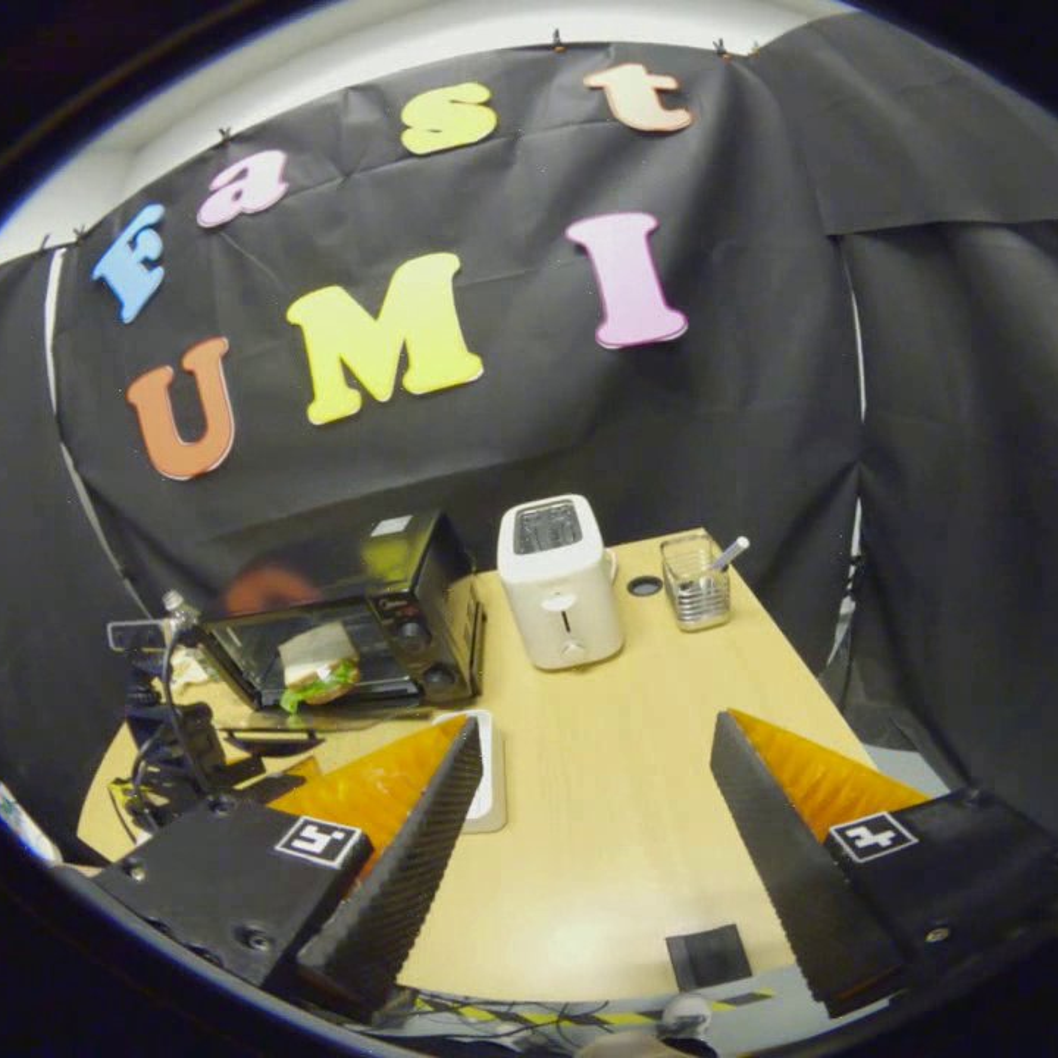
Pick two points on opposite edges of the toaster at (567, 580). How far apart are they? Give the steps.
Physical span ≈ 11.9 cm
Endpoints: (507, 598), (614, 568)
Span in the image = √((614 − 507)² + (598 − 568)²) = 111 px
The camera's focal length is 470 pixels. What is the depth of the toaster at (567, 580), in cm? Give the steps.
Depth = focal length × physical span ÷ span in the image = 470 × 11.9 ÷ 111 = 50.4 cm
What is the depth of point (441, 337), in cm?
76.1
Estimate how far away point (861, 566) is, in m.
0.945
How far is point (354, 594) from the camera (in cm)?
43.3
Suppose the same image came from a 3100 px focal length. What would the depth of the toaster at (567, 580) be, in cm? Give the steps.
Depth = focal length × physical span ÷ span in the image = 3100 × 11.9 ÷ 111 = 332.3 cm
